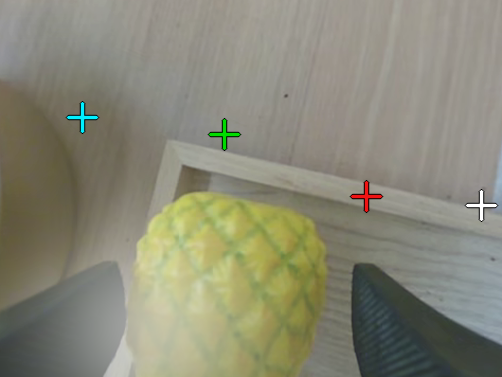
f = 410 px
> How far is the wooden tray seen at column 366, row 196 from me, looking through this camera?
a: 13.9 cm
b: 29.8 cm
a
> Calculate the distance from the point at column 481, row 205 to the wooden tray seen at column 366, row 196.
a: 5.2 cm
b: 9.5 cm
a
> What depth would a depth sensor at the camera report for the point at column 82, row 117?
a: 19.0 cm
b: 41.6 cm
a
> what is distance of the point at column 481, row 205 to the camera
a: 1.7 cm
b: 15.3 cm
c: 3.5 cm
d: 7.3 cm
b
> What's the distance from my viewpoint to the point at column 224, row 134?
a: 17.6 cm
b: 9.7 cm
a
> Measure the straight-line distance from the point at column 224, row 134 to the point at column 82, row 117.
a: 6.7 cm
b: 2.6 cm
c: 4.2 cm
a
